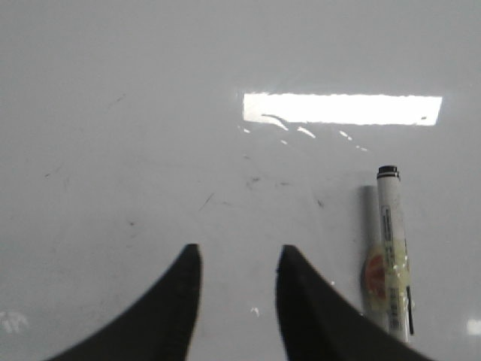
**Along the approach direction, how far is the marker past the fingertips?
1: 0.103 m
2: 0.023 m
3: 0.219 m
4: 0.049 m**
1

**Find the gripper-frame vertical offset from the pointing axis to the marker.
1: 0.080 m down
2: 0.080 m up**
1

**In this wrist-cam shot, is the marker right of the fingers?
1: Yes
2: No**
1

